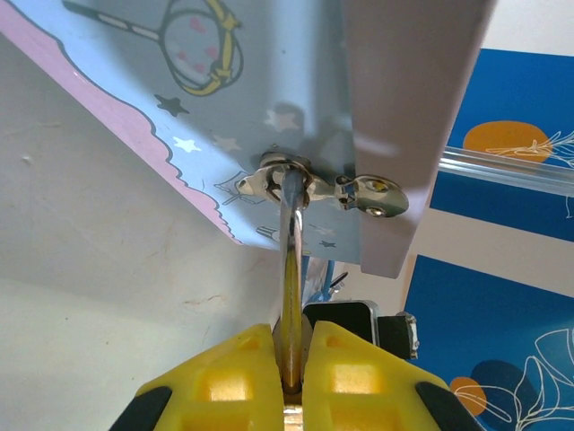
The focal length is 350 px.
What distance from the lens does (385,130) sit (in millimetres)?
61

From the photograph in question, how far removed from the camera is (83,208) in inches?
3.87

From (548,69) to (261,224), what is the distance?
63.7 cm

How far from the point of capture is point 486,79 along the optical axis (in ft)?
1.97

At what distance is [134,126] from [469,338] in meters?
0.71

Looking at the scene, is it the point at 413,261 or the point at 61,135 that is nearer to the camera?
the point at 61,135

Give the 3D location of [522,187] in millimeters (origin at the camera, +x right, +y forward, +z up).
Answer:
(495, 737, 59)

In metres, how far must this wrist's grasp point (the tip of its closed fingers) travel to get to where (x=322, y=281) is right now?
0.39

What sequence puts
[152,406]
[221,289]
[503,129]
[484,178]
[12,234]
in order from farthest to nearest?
1. [484,178]
2. [503,129]
3. [221,289]
4. [12,234]
5. [152,406]

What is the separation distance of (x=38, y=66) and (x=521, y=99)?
72.6 cm

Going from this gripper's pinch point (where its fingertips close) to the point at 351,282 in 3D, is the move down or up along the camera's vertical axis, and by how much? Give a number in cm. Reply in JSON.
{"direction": "down", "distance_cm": 10.1}

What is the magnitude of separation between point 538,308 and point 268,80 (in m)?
0.77

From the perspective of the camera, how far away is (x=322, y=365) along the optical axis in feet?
0.23

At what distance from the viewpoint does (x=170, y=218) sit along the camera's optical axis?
0.14m

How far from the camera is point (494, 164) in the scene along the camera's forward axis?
75.1 centimetres

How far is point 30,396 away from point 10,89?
3.22 inches

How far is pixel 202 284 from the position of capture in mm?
173

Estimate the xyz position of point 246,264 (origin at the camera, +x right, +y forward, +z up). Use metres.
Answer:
(-0.026, 0.220, -0.031)

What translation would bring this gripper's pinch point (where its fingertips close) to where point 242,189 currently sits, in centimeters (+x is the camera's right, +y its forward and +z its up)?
(-1.4, 0.5, 4.2)

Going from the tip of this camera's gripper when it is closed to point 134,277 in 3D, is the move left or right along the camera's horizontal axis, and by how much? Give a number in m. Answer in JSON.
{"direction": "left", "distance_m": 0.056}

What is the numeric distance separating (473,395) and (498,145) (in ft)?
1.58

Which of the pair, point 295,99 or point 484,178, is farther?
point 484,178

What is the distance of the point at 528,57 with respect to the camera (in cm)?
54.3

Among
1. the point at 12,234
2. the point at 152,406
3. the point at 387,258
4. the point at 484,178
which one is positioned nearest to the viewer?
the point at 152,406

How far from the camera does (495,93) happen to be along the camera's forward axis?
619mm

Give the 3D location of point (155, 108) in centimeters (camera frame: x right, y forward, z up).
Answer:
(-2.9, 7.6, 2.3)
